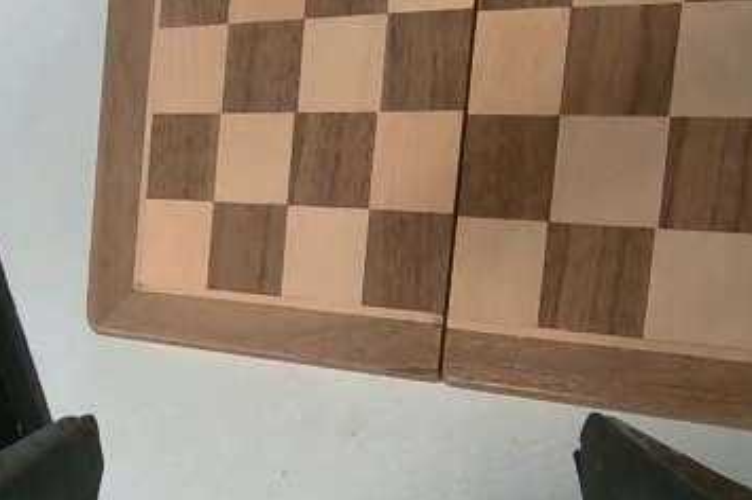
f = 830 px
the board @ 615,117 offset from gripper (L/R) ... Right: 76 mm
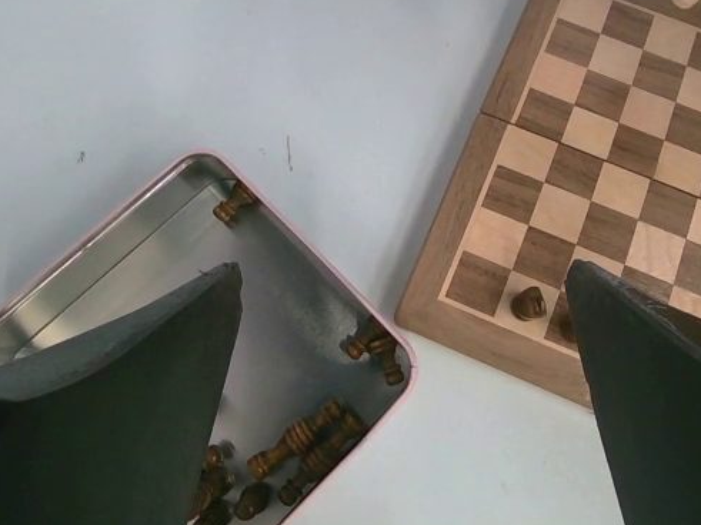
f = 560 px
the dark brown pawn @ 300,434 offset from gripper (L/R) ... Left: 58 mm
